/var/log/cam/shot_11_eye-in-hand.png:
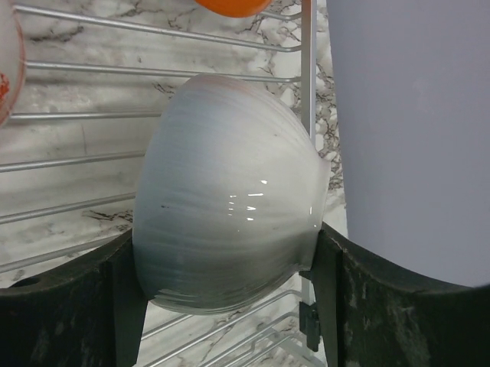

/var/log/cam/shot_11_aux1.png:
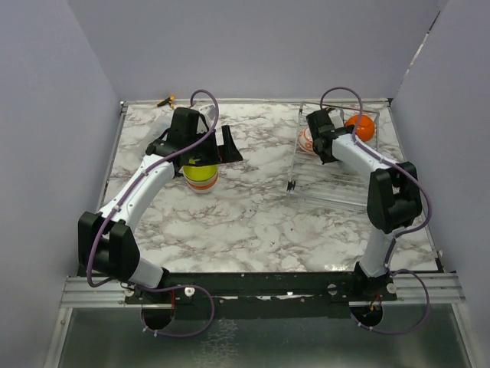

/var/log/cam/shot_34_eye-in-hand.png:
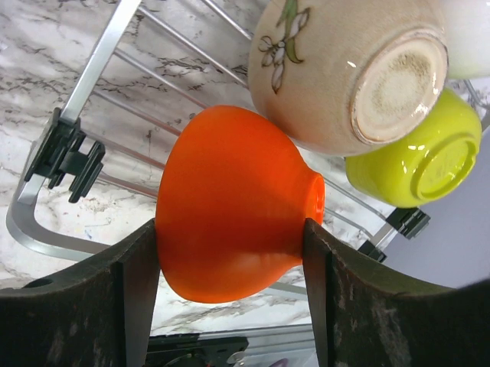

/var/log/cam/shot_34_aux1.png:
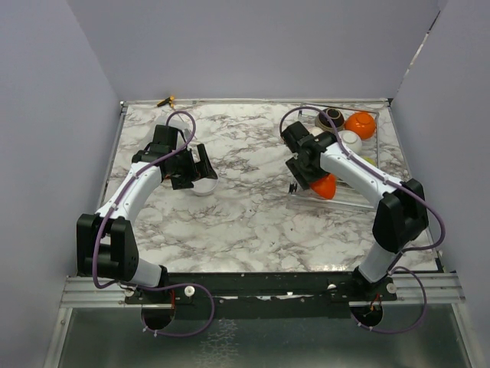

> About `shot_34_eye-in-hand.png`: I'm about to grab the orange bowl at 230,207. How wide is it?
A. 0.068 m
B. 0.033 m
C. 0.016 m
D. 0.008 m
A. 0.068 m
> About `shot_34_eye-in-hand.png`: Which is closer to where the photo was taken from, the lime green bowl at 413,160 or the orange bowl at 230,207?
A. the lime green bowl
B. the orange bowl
B. the orange bowl
